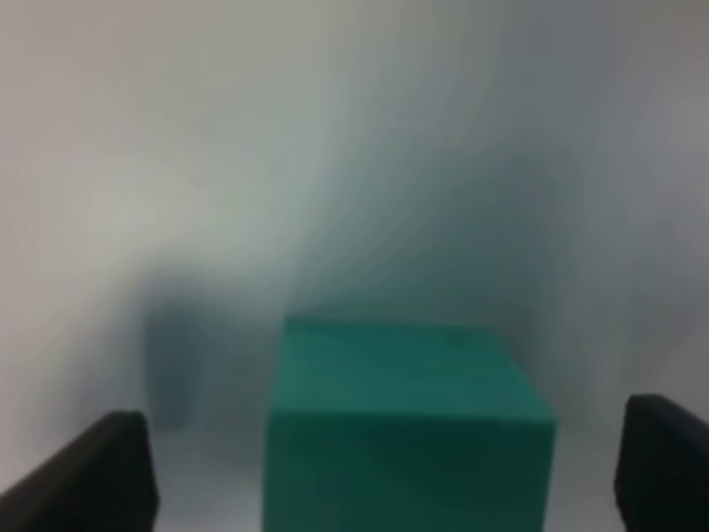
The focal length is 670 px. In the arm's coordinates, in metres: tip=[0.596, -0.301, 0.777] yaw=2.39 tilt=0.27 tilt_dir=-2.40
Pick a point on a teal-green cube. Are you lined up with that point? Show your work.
Teal-green cube: pixel (407, 427)
Going straight down, the gripper lands at: (370, 435)
Gap right in the image ≈ 0.003 m
Gap up in the image ≈ 0.008 m
Image right, in the arm's axes = (cos(yaw), sin(yaw)) = (cos(2.39), sin(2.39)) = (-0.731, 0.683)
Image up, in the arm's axes = (-sin(yaw), cos(yaw)) = (-0.683, -0.731)
Move = gap right · image right + gap up · image up = 0.003 · (-0.731, 0.683) + 0.008 · (-0.683, -0.731) = (-0.008, -0.004) m
Goal = tip + move = (0.596, -0.301) + (-0.008, -0.004) = (0.588, -0.305) m
Length of the move = √((-0.008)² + (-0.004)²) = 0.009 m
Lined up (within 0.02 m)? 0.009 < 0.02, so yes
